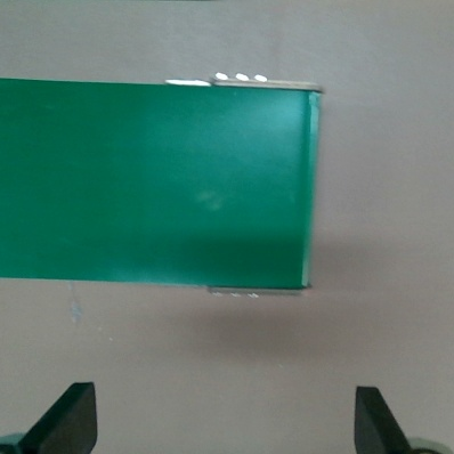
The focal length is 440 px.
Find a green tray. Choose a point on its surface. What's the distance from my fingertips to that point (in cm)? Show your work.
Where the fingertips would meet: pixel (229, 397), depth ~ 16.4 cm
Green tray: pixel (168, 184), depth ~ 32.6 cm
Ahead = object depth - fingertip depth = 32.6 - 16.4 = 16.2 cm
Right of the fingertips ~ -5.6 cm
Down from the fingertips ~ -9.9 cm
Distance = sqrt(ahead**2 + right**2 + down**2) = sqrt(16.2**2 + (-5.6)**2 + (-9.9)**2) = 19.8 cm
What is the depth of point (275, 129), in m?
0.322
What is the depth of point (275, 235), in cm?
33.7
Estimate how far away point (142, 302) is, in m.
0.420
